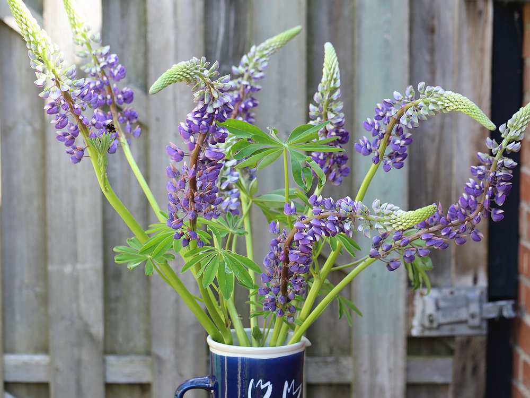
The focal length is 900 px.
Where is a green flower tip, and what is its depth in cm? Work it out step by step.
Position in the image: (466, 108)
Endpoints: (443, 94), (496, 127)
Size in the image = √((496 − 443)² + (127 − 94)²) = 62 px
Actual size ≈ 6.2 cm
Depth = focal length × actual size ÷ size in the image = 900 × 6.2 ÷ 62 = 90.0 cm
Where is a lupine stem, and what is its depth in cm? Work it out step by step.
Position in the image: (135, 223)
Endpoints: (46, 62), (218, 340)
Size in the image = √((218 − 46)² + (340 − 62)²) = 327 px
Actual size ≈ 35.7 cm
Depth = focal length × actual size ÷ size in the image = 900 × 35.7 ÷ 327 = 98.3 cm
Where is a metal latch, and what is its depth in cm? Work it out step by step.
Position in the image: (456, 311)
Endpoints: (414, 316), (514, 306)
Size in the image = √((514 − 414)² + (316 − 306)²) = 100 px
Actual size ≈ 18.9 cm
Depth = focal length × actual size ÷ size in the image = 900 × 18.9 ÷ 100 = 170.1 cm
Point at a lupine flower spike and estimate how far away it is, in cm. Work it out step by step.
Position in the image: (199, 148)
Endpoints: (186, 245), (203, 58)
Size in the image = √((203 − 186)² + (245 − 58)²) = 188 px
Actual size ≈ 19.0 cm
Depth = focal length × actual size ÷ size in the image = 900 × 19.0 ÷ 188 = 91.0 cm
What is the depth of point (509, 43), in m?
1.666
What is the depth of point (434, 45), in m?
1.666
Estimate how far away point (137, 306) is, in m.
1.710
